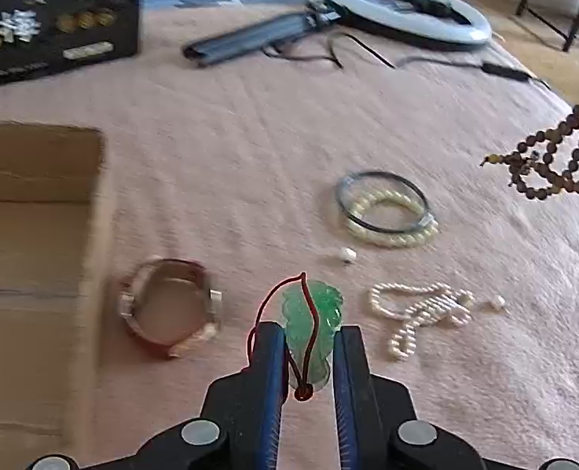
Q1. Determine whether the surface at [510, 266] is located at a distance greater than 6 in from the camera.
A1. Yes.

Q2. What is the direct line distance between the surface at [481, 69] and the surface at [510, 266]? I need it in inches. Use a full sentence.
A2. The 3D distance between the surface at [481, 69] and the surface at [510, 266] comes to 13.0 in.

Q3. Which is farther away in this picture, the surface at [573, 453] or the surface at [481, 69]? Use a full sentence.
A3. From the camera's viewpoint, the farther of the surface at [573, 453] and the surface at [481, 69] is the surface at [481, 69].

Q4. Camera-to-surface at [393, 64] range? I need it in inches. Tell me briefly.
A4. The surface at [393, 64] sits 20.3 in from the camera.

Q5. The surface at [103, 200] is how far from the camera? I need it in inches. Use a full sentence.
A5. The surface at [103, 200] lies at roughly 9.1 in from the camera.

